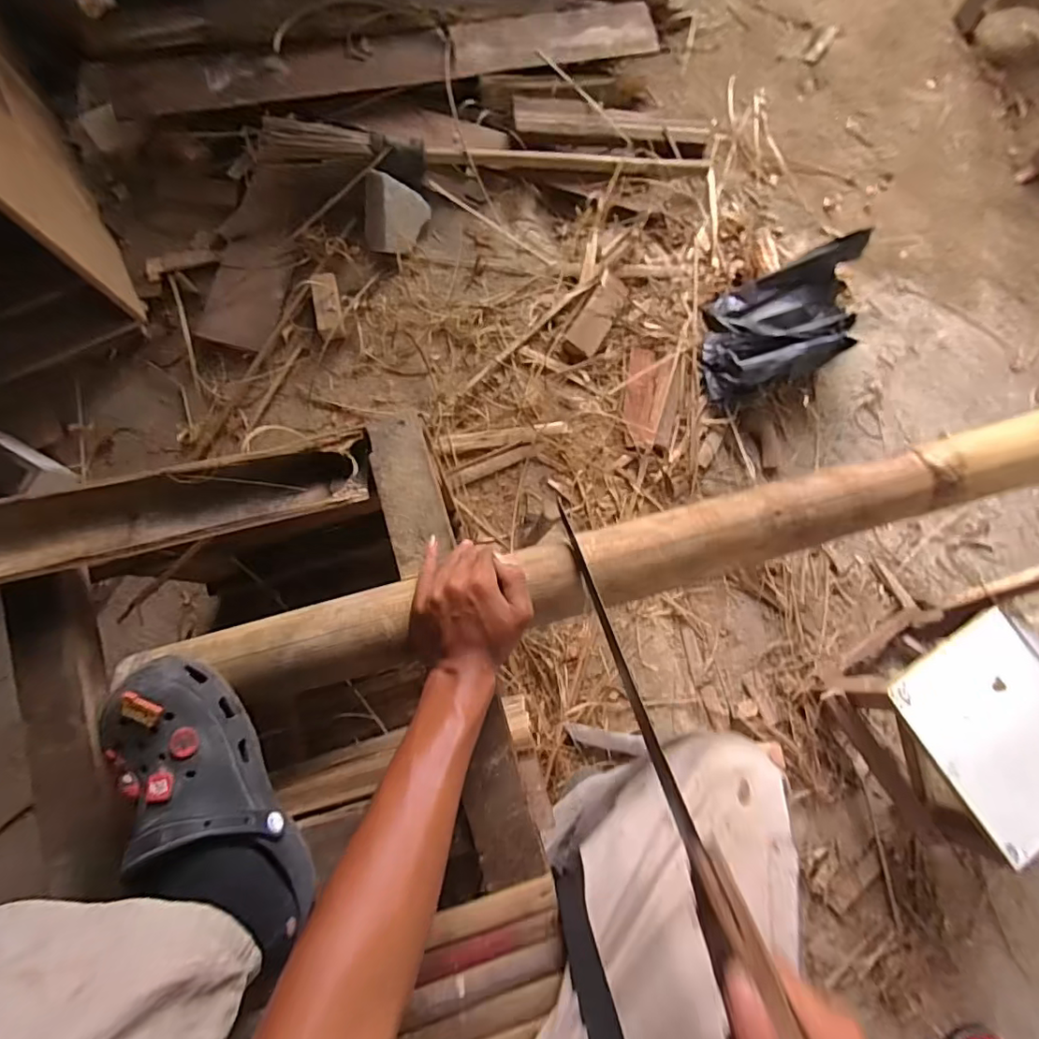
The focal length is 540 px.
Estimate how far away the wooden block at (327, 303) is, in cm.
102.6
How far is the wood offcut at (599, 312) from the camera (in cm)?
107.7
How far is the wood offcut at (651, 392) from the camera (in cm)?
105.6
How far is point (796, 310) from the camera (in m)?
1.014
